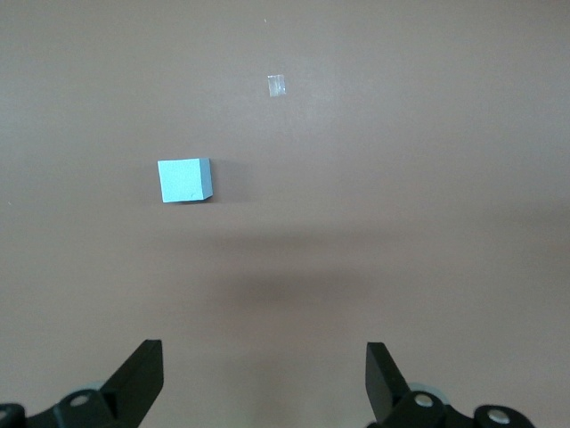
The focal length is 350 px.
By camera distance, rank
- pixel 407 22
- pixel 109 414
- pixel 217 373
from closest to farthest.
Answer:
pixel 109 414, pixel 407 22, pixel 217 373

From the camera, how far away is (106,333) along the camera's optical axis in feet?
2.005

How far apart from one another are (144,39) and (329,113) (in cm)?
29.6

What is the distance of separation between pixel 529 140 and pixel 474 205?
4.96 inches

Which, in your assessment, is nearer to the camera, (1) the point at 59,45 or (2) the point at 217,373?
(1) the point at 59,45

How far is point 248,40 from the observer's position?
1.662 ft

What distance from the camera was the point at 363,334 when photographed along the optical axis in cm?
60.0

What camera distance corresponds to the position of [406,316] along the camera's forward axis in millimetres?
592

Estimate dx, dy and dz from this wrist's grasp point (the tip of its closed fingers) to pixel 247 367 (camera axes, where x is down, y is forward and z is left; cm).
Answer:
(20.7, 45.5, 6.3)

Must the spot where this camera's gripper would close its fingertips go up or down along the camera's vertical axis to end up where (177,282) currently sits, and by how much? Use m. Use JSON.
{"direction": "down", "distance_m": 0.047}

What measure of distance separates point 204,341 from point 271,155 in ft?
1.138

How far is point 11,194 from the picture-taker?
22.15 inches

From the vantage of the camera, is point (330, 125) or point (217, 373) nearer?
point (330, 125)

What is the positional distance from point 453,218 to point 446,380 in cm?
29.5

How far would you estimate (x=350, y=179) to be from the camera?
21.49 inches

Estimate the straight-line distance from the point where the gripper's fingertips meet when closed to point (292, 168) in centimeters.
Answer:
40.5

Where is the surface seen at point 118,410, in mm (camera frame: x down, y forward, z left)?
(64, 113, 56)

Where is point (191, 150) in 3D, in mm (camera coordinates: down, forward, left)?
(-106, 542, 151)

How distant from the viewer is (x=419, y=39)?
1.645ft

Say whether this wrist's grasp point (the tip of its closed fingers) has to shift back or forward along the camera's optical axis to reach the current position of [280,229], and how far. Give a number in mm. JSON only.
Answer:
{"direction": "forward", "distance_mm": 401}

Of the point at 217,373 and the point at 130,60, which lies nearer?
the point at 130,60

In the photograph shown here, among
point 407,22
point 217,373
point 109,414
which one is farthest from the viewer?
point 217,373

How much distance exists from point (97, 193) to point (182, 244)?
16.0 cm

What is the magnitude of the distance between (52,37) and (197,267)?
412mm

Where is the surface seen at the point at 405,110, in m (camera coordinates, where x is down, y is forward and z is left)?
(-0.163, 0.522, -0.179)

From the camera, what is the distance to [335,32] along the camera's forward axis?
1.646 feet

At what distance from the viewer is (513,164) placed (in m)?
0.535
